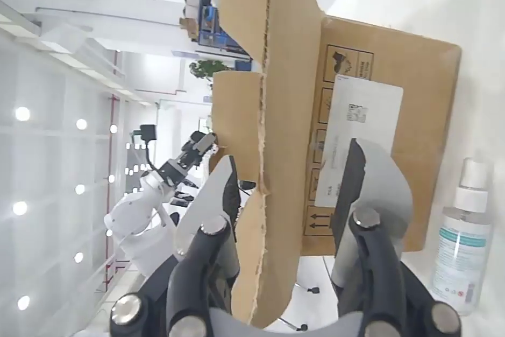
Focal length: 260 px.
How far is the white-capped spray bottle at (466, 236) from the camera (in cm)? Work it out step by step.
Actual size ≈ 4.3 cm
Edges: (439, 232), (490, 240)
Size in pixels = √((490 - 439)² + (240 - 232)²) = 52 px
Distance = focal length · actual size / size in pixels = 260 · 4.3 / 52 = 21.5 cm
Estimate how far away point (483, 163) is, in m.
0.231
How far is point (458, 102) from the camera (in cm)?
26.1
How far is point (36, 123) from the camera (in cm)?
487.8
